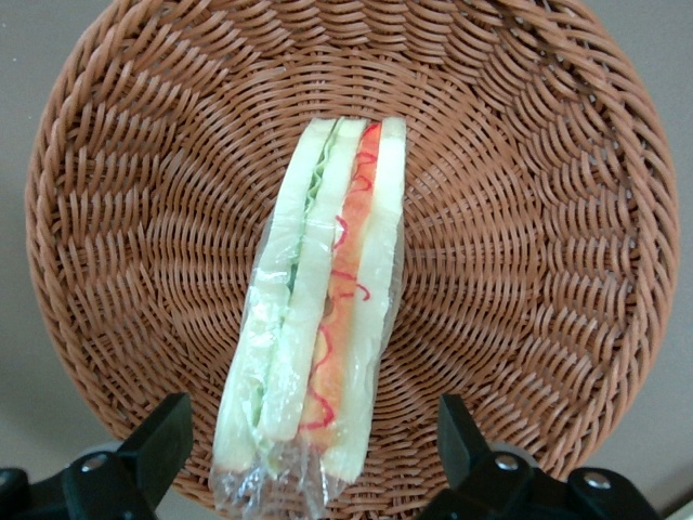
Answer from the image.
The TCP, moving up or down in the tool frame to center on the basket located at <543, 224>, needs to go 6.4 cm up.
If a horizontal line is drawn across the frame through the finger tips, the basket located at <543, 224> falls above it.
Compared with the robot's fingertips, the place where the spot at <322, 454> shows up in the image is lower.
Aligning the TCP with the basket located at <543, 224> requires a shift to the right.
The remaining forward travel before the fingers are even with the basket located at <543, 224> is 6.1 cm.
